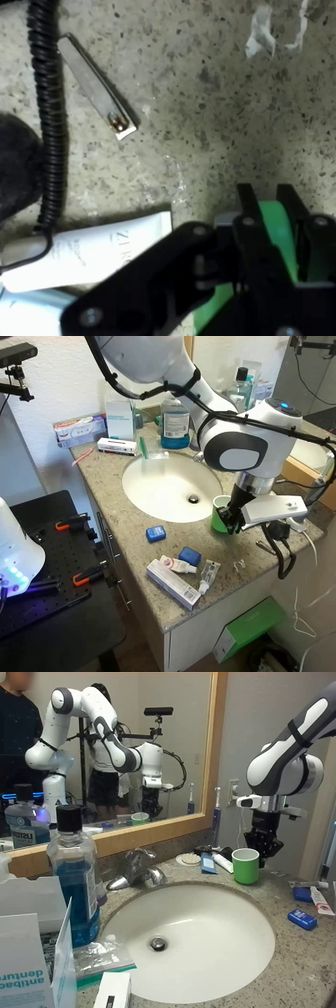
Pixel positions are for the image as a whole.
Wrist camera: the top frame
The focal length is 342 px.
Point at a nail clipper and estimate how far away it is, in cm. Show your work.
Location: (98, 86)
Edges: (61, 37), (128, 134)
Span in the image = sqrt((128 - 61)^2 + (134 - 37)^2) = 118 px
Actual span: about 5.8 cm
Depth = focal length * actual span / span in the image = 342 * 5.8 / 118 = 16.8 cm
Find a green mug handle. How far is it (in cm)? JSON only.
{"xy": [279, 233], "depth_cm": 14.2}
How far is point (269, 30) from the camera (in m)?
0.178
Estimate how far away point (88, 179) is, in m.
0.202
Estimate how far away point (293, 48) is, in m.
0.182
